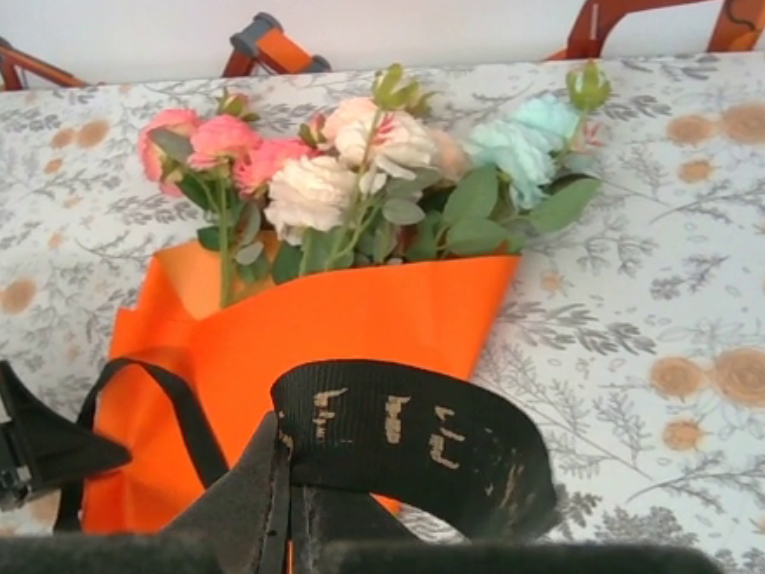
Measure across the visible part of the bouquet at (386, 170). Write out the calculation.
Physical size ≈ 31.8 cm
Edges: (198, 205), (596, 132)
Apparent size = sqrt((596 - 198)^2 + (205 - 132)^2) = 405 px
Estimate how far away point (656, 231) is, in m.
0.482
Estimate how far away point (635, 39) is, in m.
0.552
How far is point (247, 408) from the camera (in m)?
0.474
